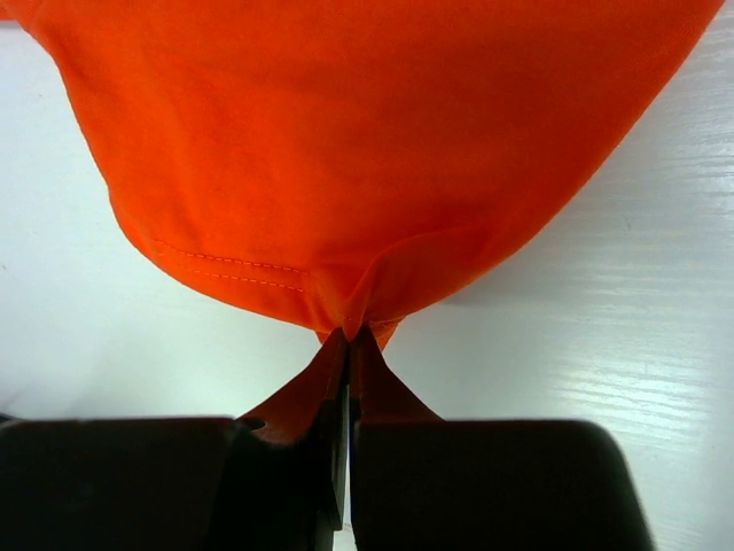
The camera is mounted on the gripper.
How far does the camera sit from pixel 479,47?
About 99 millimetres
Tell me the distance from the viewpoint to pixel 85,321.
About 267 millimetres
how much further is pixel 265,363 than pixel 458,195 from the cam
About 94 millimetres
From the camera, how far is pixel 389,373?
About 103 millimetres
Now find how far pixel 389,373 is from pixel 265,363.
About 126 millimetres
Can you tell how far pixel 552,44 is from the camera?
About 94 millimetres
In this picture, how far from the camera is pixel 653,88?
About 93 millimetres
